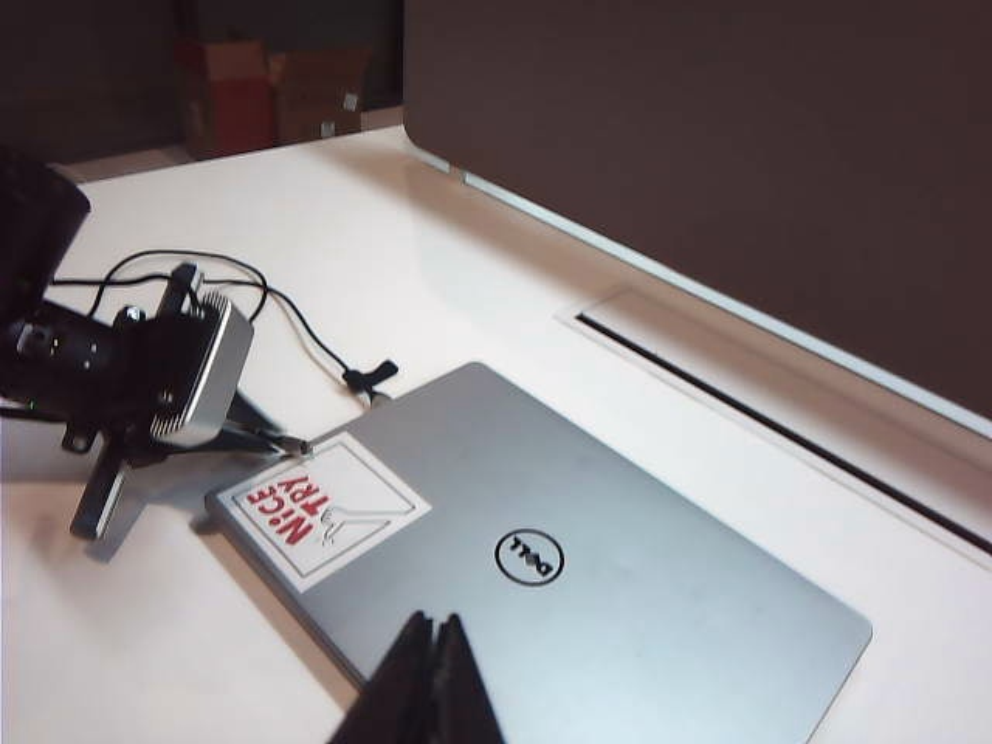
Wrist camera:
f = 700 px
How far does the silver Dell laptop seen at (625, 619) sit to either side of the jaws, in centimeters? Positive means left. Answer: -7.0
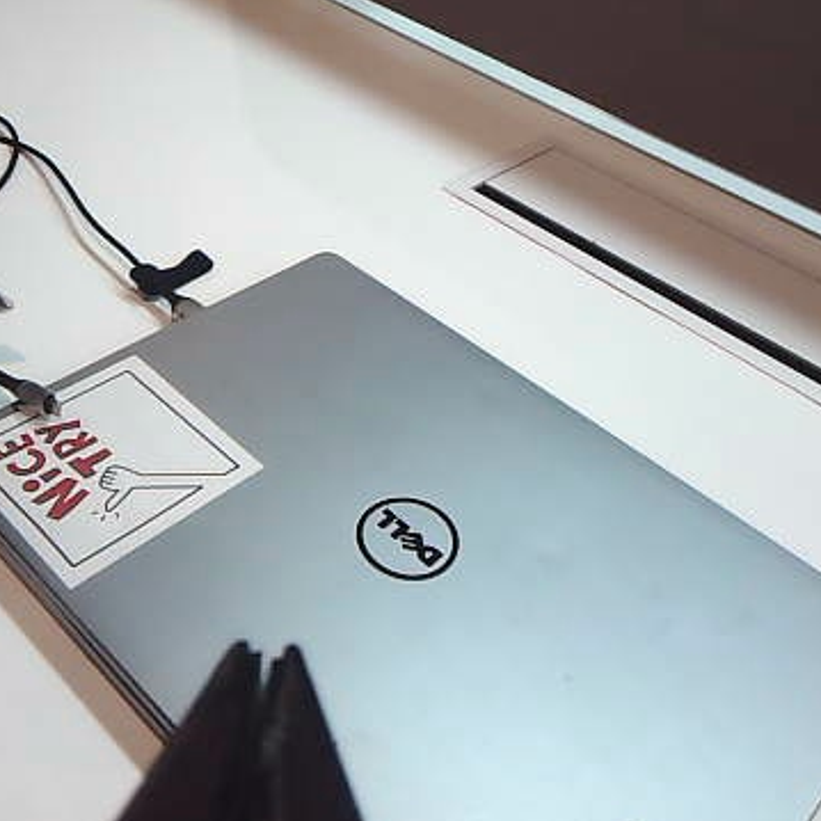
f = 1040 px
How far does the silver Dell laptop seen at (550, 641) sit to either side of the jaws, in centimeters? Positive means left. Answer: -7.1
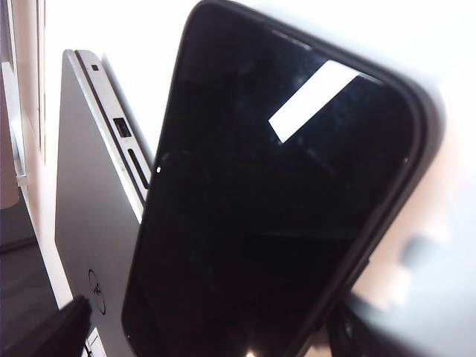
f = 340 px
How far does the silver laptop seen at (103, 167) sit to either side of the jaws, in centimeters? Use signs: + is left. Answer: 6.9
